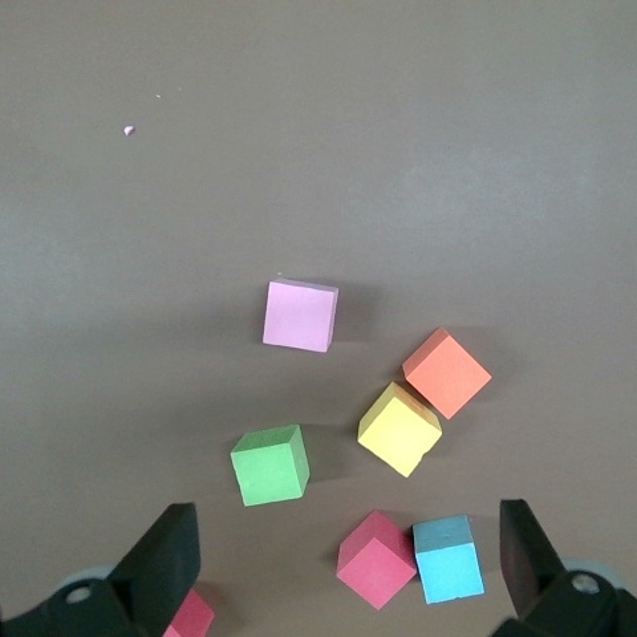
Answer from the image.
Query: On screen, must the orange block at (441, 370) move down or up to reach the bright pink block at (376, 564)?
Result: down
Query: Looking across the image horizontally, which side of the gripper fingers is the green block at (270, 457) on?
Result: left
Query: Up or down in the image: which way must the green block at (270, 457) move to reach the bright pink block at (376, 564)?
Result: down
Query: Which way along the image's horizontal axis does the orange block at (441, 370) need to go to meet the green block at (270, 457)? Reply with left or right.
Result: left
Query: Looking at the picture, would you say the green block at (270, 457) is left or right of the bright pink block at (376, 564)?
Result: left
Query: Assess: does a 700 mm forward motion of the gripper leave the fingertips short of the green block at (270, 457)?
Result: nope
